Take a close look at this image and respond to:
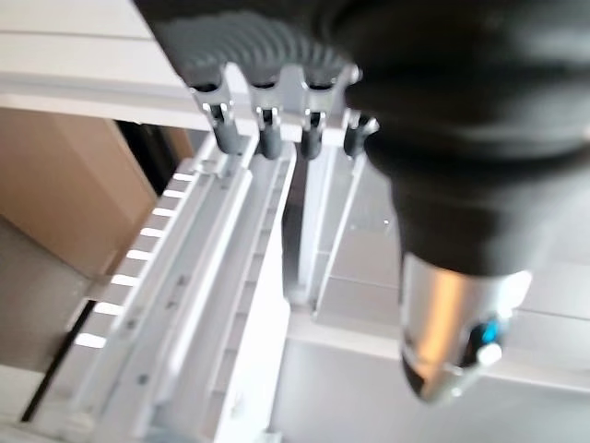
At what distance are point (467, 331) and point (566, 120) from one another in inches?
2.32

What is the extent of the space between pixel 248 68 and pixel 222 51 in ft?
0.036

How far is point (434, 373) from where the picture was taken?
0.099 metres

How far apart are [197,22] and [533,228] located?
3.55 inches

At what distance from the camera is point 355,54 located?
0.197 ft

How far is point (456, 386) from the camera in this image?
0.101 metres

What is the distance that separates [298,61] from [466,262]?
0.070m

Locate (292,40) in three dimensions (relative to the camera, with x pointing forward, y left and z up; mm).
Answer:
(71, 2, 48)

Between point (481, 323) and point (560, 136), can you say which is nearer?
point (560, 136)

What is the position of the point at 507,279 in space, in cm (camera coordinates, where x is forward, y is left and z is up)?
(7.2, -5.1, -1.0)

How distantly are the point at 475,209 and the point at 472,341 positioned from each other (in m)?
0.046

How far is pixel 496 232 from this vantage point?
64mm

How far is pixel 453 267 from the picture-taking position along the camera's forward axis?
0.242 feet

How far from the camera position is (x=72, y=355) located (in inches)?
11.56

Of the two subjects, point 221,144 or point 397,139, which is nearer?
point 397,139

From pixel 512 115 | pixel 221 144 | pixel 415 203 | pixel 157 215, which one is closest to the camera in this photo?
pixel 512 115

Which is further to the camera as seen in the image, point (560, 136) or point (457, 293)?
point (457, 293)

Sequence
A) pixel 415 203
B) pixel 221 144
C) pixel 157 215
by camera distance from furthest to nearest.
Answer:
pixel 157 215
pixel 221 144
pixel 415 203

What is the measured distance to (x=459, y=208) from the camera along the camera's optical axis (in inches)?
2.47

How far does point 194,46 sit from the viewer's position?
79 millimetres

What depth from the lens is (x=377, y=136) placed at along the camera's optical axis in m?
0.069

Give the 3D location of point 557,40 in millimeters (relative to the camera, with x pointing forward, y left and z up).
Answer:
(42, -38, 29)
